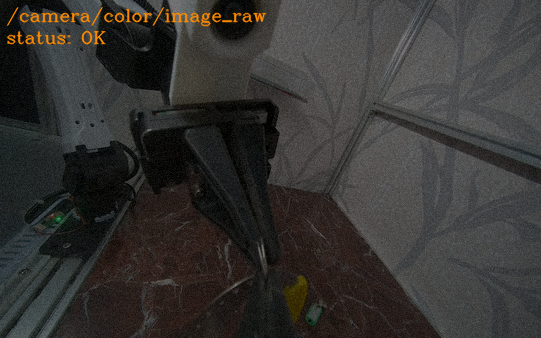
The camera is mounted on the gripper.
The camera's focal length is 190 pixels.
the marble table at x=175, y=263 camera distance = 371 mm
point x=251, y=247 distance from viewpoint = 96 mm
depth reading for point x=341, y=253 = 551 mm
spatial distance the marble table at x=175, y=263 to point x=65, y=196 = 281 mm
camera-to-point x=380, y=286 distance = 494 mm
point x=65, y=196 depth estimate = 407 mm
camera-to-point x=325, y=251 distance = 535 mm
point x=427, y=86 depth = 582 mm
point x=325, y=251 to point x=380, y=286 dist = 152 mm
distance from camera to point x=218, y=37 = 82 mm
